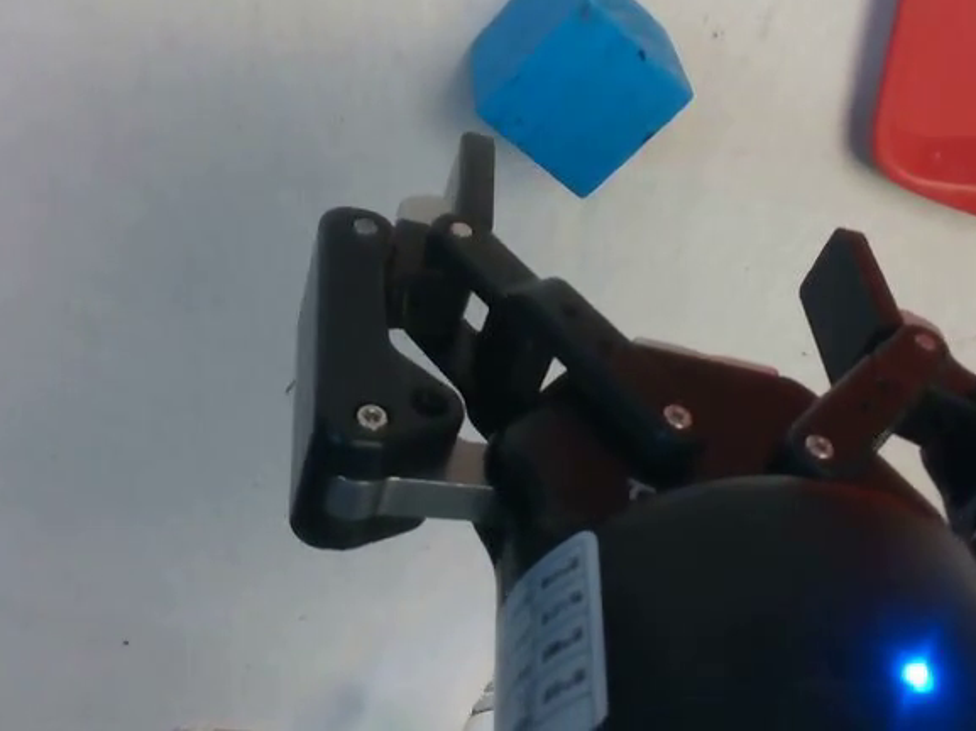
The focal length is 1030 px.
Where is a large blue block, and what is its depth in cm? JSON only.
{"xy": [579, 66], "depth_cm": 31.7}
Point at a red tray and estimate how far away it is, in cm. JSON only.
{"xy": [968, 71], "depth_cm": 37.2}
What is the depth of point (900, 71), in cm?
36.6
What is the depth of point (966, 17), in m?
0.359
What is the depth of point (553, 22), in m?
0.313
